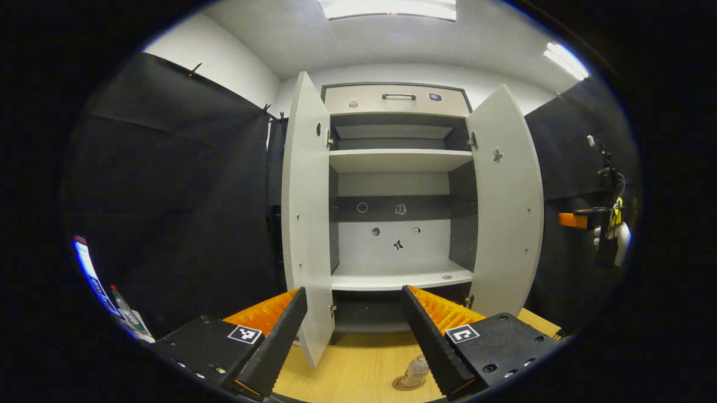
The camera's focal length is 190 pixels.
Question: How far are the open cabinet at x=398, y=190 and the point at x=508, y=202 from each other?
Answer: approx. 46 centimeters

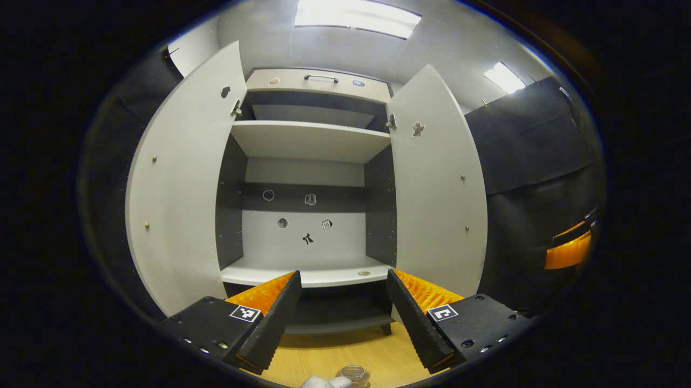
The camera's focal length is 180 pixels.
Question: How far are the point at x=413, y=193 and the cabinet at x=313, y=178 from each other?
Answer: approx. 39 centimeters

